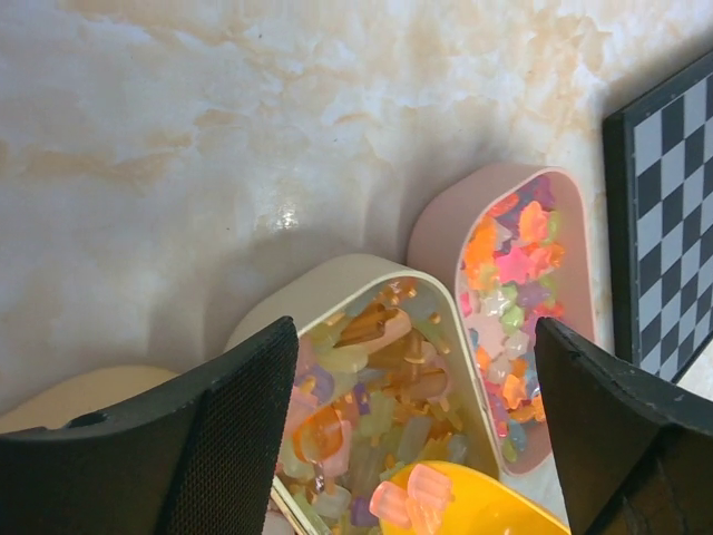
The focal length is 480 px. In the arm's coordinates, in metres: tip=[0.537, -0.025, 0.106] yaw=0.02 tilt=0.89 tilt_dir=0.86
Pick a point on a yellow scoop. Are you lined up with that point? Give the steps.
Yellow scoop: at (489, 512)
Going straight down, the gripper lands at: (341, 295)
Offset right in the image ≈ 0.060 m
Offset up in the image ≈ -0.113 m
Image right, in the arm's axes = (cos(yaw), sin(yaw)) = (cos(0.02), sin(0.02)) = (1.000, 0.020)
Image up, in the arm's axes = (-sin(yaw), cos(yaw)) = (-0.020, 1.000)
Move = offset right · image right + offset up · image up = 0.060 · (1.000, 0.020) + (-0.113) · (-0.020, 1.000) = (0.062, -0.112) m
New position = tip + move = (0.537, -0.025) + (0.062, -0.112) = (0.599, -0.137) m
Distance to move = √(0.062² + (-0.112)²) = 0.128 m
Lined up (within 0.02 m)? 0.128 ≥ 0.02, so no
